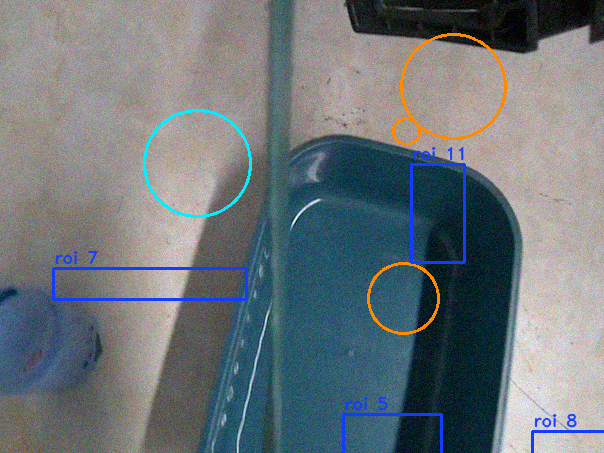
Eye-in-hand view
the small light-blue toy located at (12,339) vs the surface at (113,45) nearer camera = small light-blue toy located at (12,339)
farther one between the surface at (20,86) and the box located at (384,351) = surface at (20,86)
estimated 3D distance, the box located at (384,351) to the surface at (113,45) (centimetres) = 34
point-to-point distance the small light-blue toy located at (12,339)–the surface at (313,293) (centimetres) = 19
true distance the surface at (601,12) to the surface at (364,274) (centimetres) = 20
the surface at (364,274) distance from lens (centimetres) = 32
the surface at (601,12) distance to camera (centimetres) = 16
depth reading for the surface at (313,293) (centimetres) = 31
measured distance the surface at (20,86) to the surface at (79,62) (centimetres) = 5
